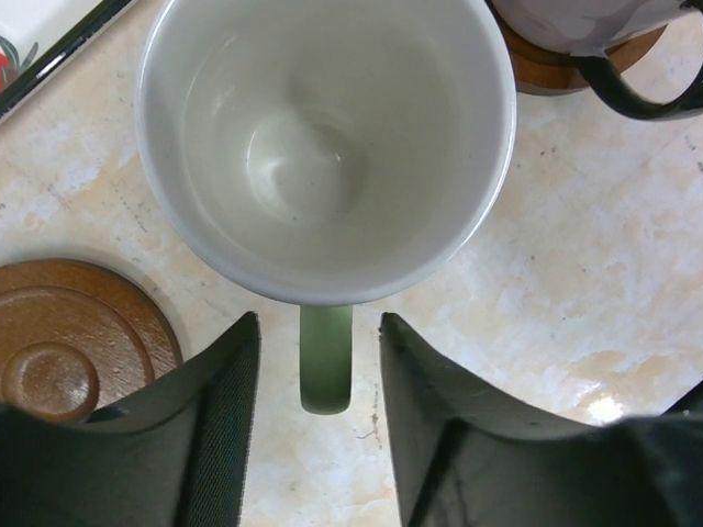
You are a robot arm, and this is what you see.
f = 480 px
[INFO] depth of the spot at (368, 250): 114 mm
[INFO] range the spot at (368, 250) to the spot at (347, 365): 30 mm
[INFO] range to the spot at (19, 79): 175 mm
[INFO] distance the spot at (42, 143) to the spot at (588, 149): 244 mm
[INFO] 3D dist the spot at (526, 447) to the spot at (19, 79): 214 mm
